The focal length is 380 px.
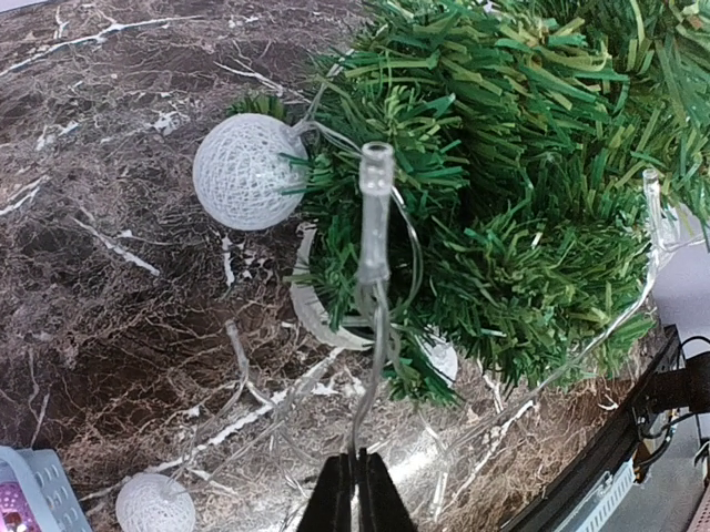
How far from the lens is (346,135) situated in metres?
0.113

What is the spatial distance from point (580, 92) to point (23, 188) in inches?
13.86

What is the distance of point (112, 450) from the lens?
201 millimetres

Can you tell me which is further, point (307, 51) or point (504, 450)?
point (307, 51)

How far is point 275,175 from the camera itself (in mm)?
137

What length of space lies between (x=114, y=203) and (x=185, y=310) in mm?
104

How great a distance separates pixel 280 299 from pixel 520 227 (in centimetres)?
21.5

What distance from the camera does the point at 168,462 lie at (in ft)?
0.701

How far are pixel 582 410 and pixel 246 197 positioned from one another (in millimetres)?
447

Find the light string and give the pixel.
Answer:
(375, 211)

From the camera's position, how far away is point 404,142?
0.097 m

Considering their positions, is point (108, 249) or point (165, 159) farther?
point (165, 159)

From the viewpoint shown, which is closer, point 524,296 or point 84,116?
point 524,296

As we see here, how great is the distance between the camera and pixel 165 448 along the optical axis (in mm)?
217

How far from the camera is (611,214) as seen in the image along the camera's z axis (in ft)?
0.300

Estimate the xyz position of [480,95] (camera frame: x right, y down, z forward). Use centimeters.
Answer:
(3.4, -4.3, 8.5)

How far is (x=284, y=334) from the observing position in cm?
27.8

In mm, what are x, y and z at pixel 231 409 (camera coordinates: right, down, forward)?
(-79, 99, 244)
